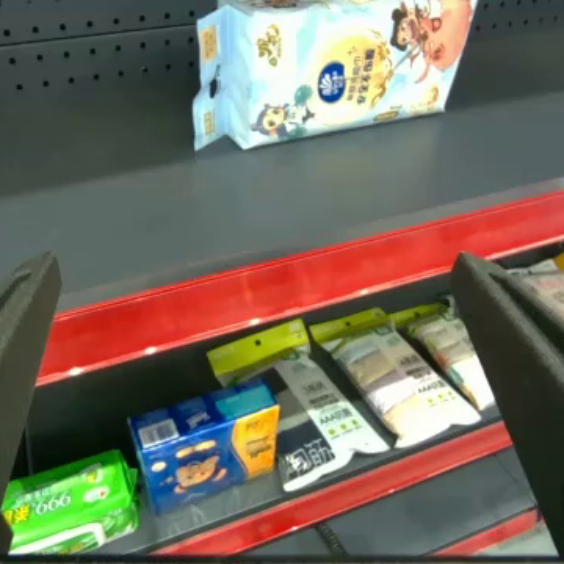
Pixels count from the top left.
I'd like to know the width of the blue box @ <206, 439>. (Unit: cm) Digits only.
15.7
The shelved pack @ <320, 68> or the green pack @ <69, 508>, farther from camera?
green pack
